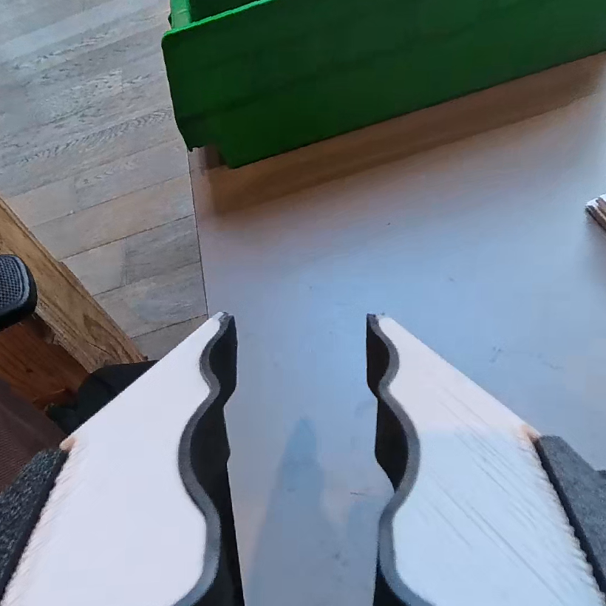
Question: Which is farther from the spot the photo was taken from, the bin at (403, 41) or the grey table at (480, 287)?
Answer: Probably the bin.

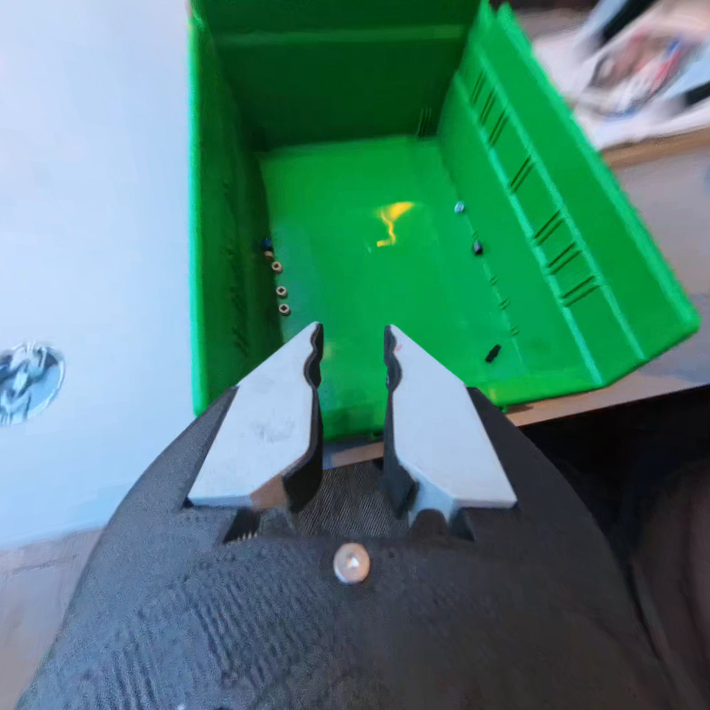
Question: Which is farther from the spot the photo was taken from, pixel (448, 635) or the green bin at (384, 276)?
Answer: Probably the green bin at (384, 276).

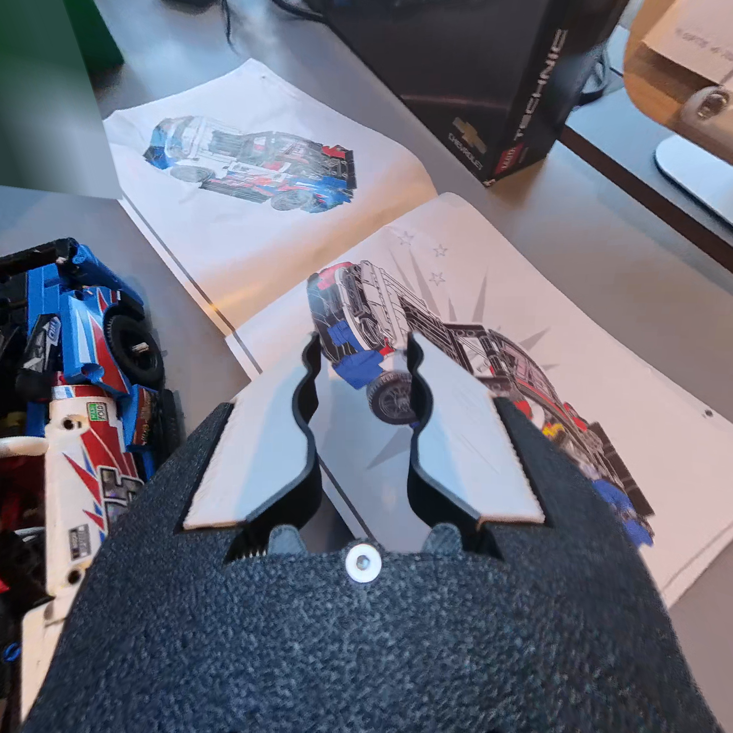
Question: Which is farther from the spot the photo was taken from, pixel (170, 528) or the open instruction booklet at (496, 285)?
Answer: Probably the open instruction booklet at (496, 285).

